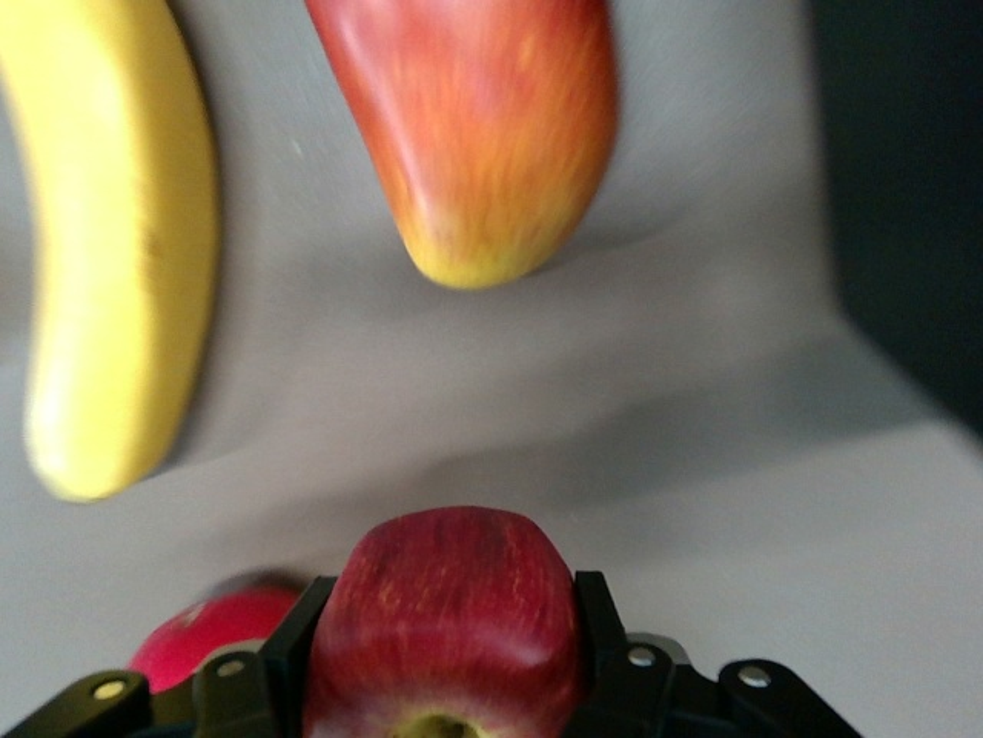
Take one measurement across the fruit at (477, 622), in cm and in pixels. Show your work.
Real span ~ 5.4 cm
Edges: (318, 622), (578, 622)
Span in pixels = 578 - 318 = 260 px
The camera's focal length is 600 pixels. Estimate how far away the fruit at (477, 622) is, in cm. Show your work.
Depth = focal length * real span / span in pixels = 600 * 5.4 / 260 = 12.5 cm
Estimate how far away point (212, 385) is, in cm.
20.2
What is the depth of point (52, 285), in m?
0.155
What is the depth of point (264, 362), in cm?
19.8
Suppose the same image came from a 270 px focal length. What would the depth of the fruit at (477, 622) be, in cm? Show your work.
Depth = focal length * real span / span in pixels = 270 * 5.4 / 260 = 5.6 cm
